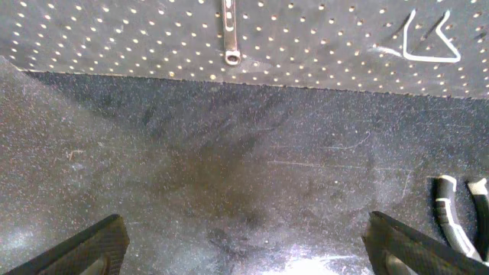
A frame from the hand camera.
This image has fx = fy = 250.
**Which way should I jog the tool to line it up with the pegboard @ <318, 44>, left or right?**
Right.

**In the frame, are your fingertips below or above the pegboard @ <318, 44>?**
Below.

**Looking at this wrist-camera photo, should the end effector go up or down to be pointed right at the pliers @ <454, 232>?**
Down.

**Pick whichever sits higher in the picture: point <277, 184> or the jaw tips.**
Point <277, 184>.

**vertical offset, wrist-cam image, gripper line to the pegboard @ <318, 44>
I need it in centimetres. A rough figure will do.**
Up: 5 cm.

